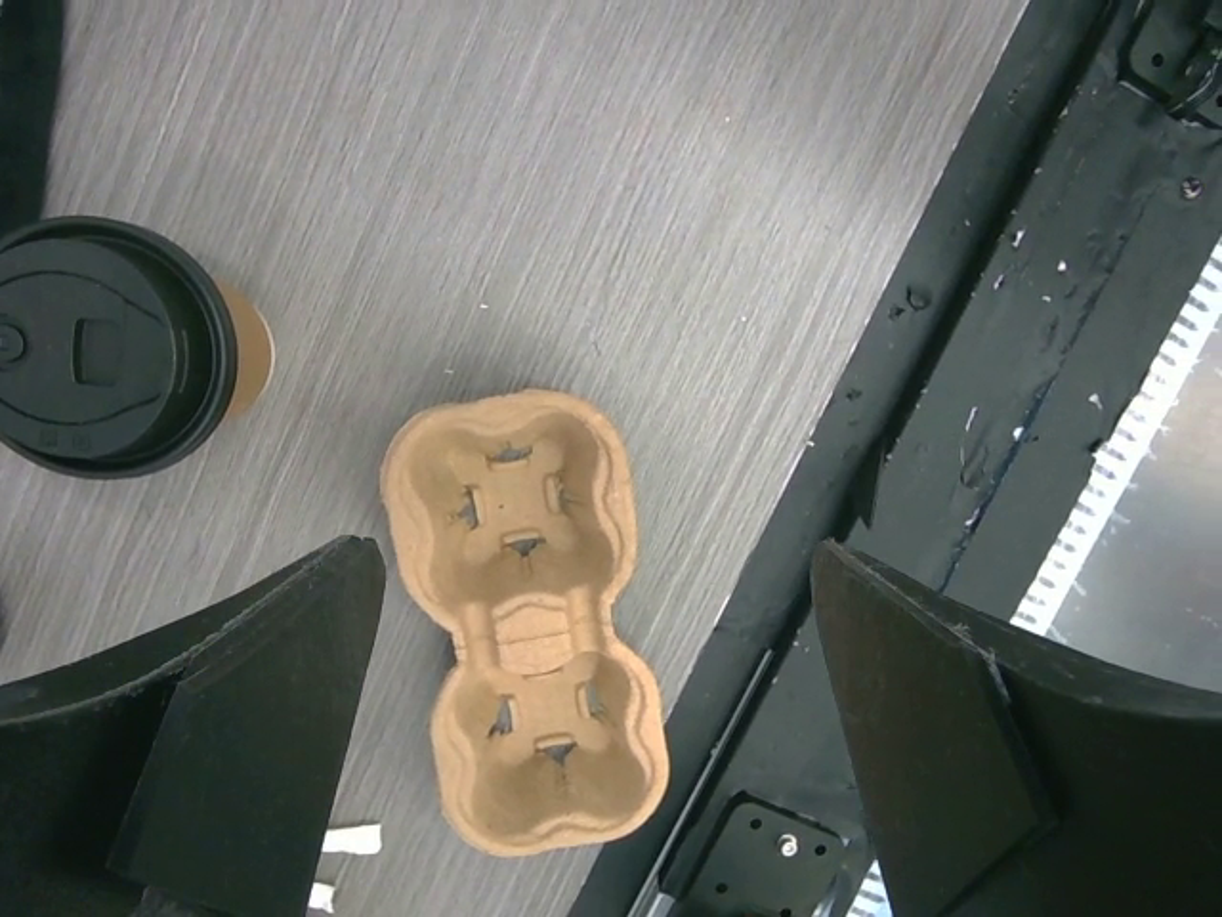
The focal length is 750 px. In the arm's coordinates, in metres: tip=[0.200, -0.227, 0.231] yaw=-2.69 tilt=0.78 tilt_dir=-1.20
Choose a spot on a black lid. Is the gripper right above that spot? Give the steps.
Black lid: at (117, 325)
Spot straight below the gripper: (566, 458)
Gap right in the picture ≈ -0.150 m
Gap up in the picture ≈ 0.054 m
Picture right, in the arm's axes = (cos(yaw), sin(yaw)) = (cos(-2.69), sin(-2.69)) = (-0.900, -0.436)
Picture up, in the arm's axes = (-sin(yaw), cos(yaw)) = (0.436, -0.900)
Move = gap right × picture right + gap up × picture up = -0.150 × (-0.900, -0.436) + 0.054 × (0.436, -0.900) = (0.159, 0.017) m
Target = tip + move = (0.200, -0.227) + (0.159, 0.017) = (0.359, -0.210) m
Distance to move = √(0.159² + 0.017²) = 0.160 m
Lined up (within 0.02 m)? 0.160 ≥ 0.02, so no
